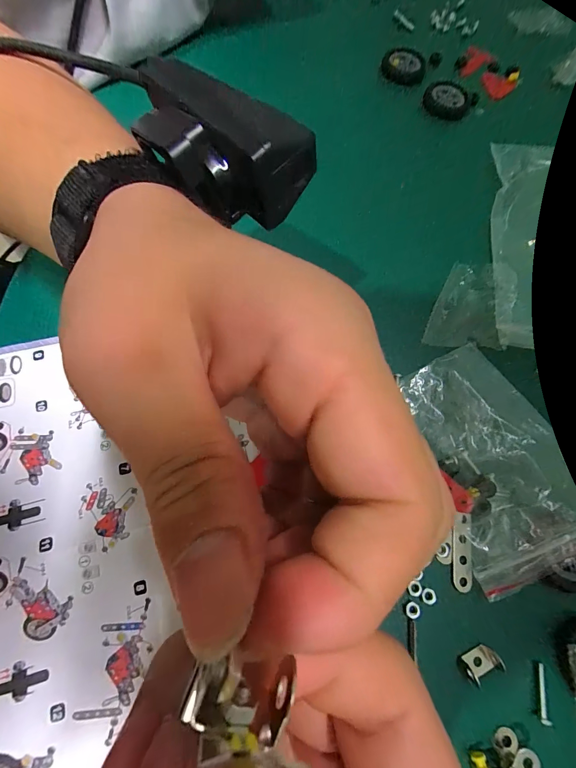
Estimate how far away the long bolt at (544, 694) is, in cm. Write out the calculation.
Opposite edges: (539, 663), (547, 726)
Actual span ≈ 3.0 cm
Span in pixels = √((547 - 539)² + (726 - 663)²) = 64 px
Focal length ≈ 320 px
Depth = focal length × actual span / span in pixels = 320 × 3.0 / 64 = 15.0 cm
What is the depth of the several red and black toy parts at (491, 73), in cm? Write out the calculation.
Opposite edges: (463, 54), (513, 91)
Actual span ≈ 5.5 cm
Span in pixels = √((513 - 463)² + (91 - 54)²) = 62 px
Depth = focal length × actual span / span in pixels = 320 × 5.5 / 62 = 28.4 cm
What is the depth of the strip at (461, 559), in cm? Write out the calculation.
Opposite edges: (459, 514), (463, 594)
Actual span ≈ 4.2 cm
Span in pixels = √((463 - 459)² + (594 - 514)²) = 80 px
Depth = focal length × actual span / span in pixels = 320 × 4.2 / 80 = 16.8 cm
